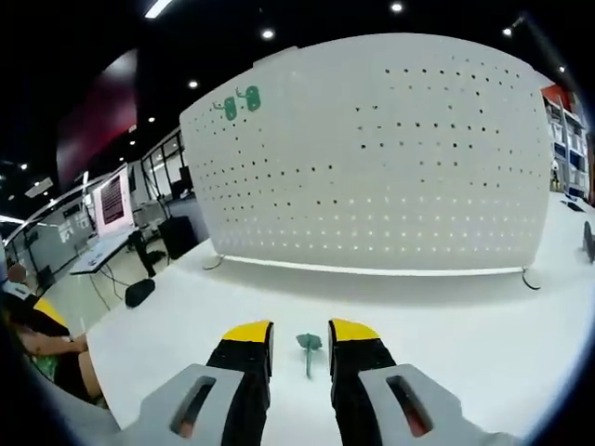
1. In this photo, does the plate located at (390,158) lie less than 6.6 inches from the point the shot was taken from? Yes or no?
no
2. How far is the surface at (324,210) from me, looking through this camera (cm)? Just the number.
29.8
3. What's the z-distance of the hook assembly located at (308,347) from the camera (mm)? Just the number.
188
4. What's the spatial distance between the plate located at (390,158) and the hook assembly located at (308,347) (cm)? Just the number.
25.0
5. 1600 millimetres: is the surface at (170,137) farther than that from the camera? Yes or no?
yes
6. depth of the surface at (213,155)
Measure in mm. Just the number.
340
